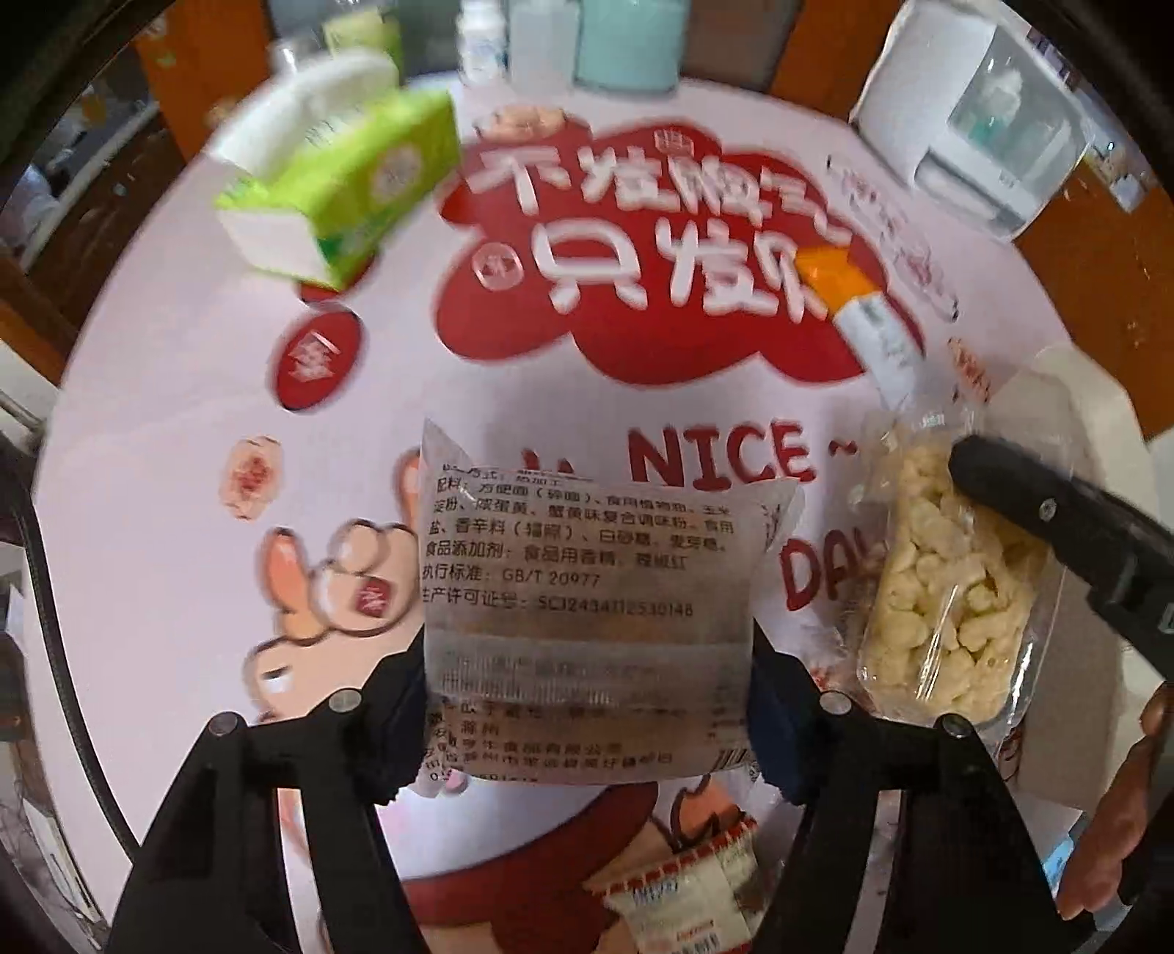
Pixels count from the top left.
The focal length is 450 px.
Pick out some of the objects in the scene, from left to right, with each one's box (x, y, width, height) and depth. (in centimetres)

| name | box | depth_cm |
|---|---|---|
| red and white snack packet | [220, 437, 62, 84] | 17.2 |
| orange and white packet | [795, 247, 129, 163] | 21.1 |

